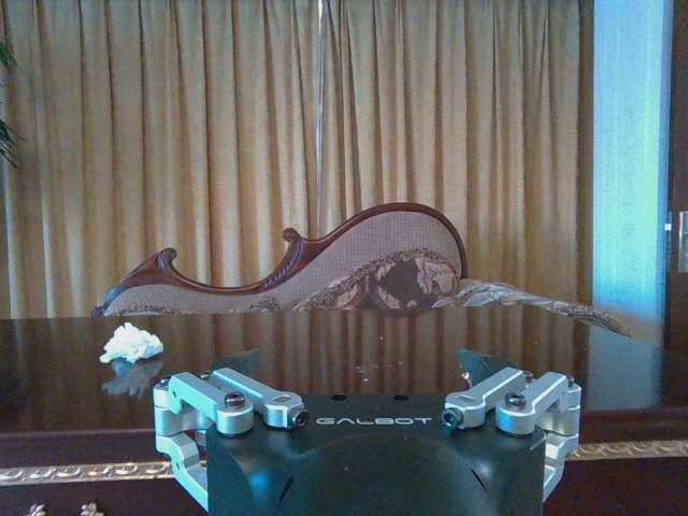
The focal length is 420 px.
### Need to know the nearer one: the spot at (657,326) or the spot at (356,58).
spot at (657,326)

### Is the spot at (39,101) more than 4 m from where the picture was taken?
No

### Of the spot at (409,213) and the spot at (37,189), is the latter farther from the camera?
Yes

### Which is further off, the spot at (205,22) or the spot at (135,383)?
spot at (205,22)

